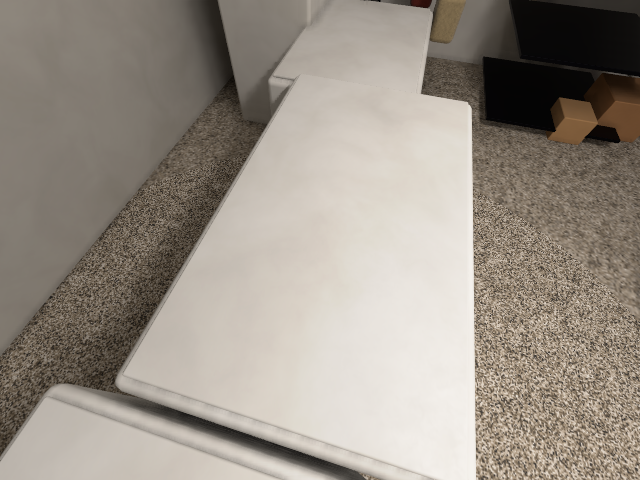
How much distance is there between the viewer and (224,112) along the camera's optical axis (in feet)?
8.715

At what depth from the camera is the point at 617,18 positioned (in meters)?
2.495

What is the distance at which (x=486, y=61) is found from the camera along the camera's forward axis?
3.053m

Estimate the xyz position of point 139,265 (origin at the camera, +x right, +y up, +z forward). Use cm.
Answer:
(-109.9, -15.5, 180.4)

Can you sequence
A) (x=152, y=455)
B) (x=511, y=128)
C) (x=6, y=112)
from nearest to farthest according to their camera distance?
(x=152, y=455) < (x=6, y=112) < (x=511, y=128)

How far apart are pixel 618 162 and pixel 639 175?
17.0 cm

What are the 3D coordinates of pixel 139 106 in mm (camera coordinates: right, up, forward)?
(-1202, 889, 1973)

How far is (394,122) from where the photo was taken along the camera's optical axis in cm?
123.0

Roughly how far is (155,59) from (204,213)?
3.581ft

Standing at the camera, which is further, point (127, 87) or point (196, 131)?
point (196, 131)

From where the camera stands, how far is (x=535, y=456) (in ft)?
4.366

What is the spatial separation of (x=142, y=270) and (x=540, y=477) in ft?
7.404

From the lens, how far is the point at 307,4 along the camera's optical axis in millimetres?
1761

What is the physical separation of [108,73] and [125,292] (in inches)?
49.85

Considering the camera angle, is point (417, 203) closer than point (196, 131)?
Yes

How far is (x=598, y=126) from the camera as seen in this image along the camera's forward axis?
8.188 feet

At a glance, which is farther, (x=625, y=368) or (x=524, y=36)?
(x=524, y=36)

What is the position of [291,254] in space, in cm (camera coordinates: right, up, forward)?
(-8.4, -4.3, 87.4)

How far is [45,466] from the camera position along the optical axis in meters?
0.593

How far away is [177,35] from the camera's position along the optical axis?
7.052 ft

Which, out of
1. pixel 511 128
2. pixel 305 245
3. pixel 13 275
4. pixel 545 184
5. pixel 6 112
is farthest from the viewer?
pixel 511 128

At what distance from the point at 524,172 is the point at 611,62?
2.872 feet

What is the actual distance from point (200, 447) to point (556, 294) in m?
2.017
